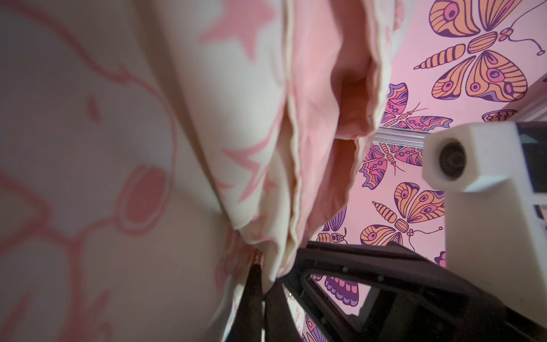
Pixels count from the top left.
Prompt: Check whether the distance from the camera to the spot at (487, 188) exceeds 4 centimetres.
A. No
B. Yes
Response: B

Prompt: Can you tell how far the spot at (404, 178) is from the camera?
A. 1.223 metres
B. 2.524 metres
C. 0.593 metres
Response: C

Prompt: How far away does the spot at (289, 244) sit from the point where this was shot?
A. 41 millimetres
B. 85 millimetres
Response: B

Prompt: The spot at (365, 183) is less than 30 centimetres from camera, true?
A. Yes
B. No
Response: B

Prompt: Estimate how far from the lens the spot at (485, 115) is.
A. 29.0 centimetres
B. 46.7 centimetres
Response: B

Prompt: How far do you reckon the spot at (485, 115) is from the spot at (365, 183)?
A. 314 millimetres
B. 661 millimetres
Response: A

